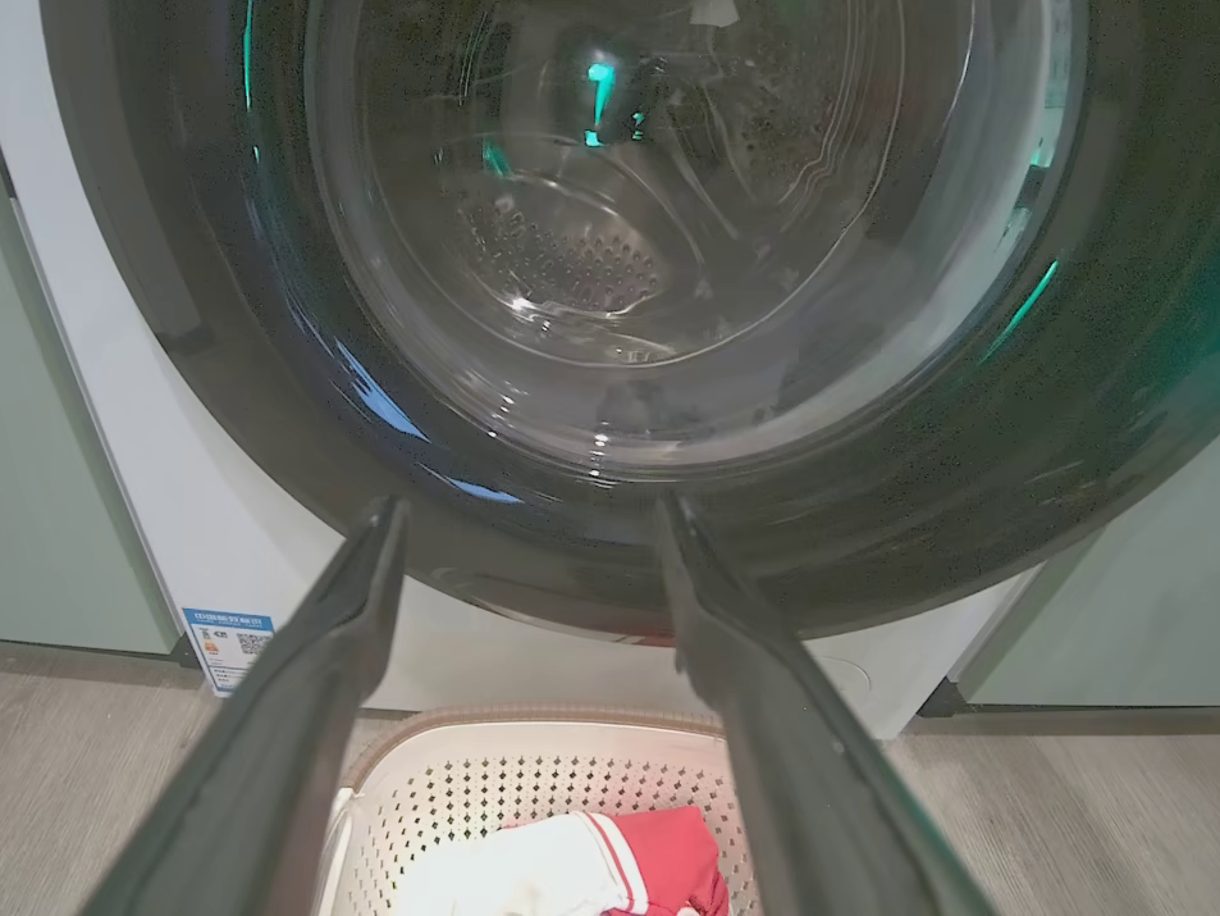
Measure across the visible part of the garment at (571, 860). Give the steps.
True size ≈ 21.4 cm
Opposite edges: (417, 860), (717, 860)
Size in pixels = 717 - 417 = 300 px
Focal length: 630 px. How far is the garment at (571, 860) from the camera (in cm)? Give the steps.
Depth = focal length * true size / size in pixels = 630 * 21.4 / 300 = 44.9 cm
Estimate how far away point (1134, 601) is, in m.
0.444
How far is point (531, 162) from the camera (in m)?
0.305
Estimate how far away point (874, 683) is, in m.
0.499
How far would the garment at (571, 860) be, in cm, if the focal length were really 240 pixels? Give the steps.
Depth = focal length * true size / size in pixels = 240 * 21.4 / 300 = 17.1 cm
